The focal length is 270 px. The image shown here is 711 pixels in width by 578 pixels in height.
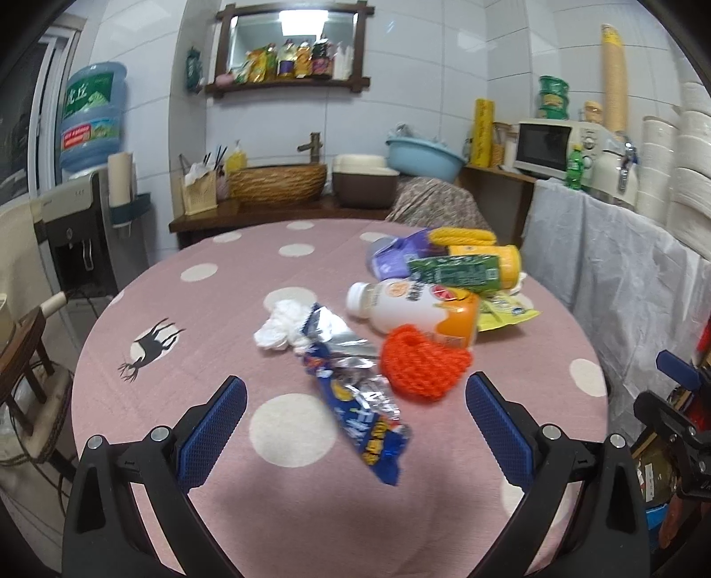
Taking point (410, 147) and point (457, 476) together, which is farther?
point (410, 147)

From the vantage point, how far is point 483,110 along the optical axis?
0.97 m

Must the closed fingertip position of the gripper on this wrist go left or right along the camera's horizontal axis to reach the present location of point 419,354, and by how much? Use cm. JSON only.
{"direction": "right", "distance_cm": 4.8}

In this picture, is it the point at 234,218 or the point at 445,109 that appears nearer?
the point at 234,218

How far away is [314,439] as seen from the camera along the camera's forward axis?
0.606ft

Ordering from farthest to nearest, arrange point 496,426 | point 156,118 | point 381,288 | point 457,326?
point 156,118
point 381,288
point 457,326
point 496,426

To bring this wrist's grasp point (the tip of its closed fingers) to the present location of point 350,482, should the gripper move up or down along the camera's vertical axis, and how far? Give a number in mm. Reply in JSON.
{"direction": "down", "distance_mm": 91}

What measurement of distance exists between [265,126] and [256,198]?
0.50 m

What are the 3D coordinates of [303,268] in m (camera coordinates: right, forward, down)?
(-0.087, 0.447, -0.050)

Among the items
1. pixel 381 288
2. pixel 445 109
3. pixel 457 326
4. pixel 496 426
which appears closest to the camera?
pixel 496 426

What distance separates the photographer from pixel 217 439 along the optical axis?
78 millimetres

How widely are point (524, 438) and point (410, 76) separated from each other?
4.981 feet

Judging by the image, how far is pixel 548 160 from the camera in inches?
29.78

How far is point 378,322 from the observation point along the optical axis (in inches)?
11.07

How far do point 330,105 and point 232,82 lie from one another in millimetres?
483

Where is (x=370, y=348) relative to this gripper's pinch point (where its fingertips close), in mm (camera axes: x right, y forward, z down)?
(11, 61, 1)

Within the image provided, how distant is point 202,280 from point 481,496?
456 millimetres

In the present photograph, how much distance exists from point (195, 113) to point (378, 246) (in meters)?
1.08

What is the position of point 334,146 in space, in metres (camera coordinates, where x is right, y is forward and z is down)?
(-0.102, 1.156, -0.724)

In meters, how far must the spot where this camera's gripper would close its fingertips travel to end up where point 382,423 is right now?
0.05

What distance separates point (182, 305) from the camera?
0.33 m

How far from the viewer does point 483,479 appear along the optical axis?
153 mm

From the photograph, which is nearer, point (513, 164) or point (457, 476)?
point (457, 476)

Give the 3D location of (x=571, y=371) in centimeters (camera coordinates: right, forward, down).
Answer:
(26.2, 24.6, 8.9)

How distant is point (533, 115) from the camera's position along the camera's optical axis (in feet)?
2.73

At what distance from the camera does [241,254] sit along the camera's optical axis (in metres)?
0.49

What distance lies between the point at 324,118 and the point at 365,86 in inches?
10.03
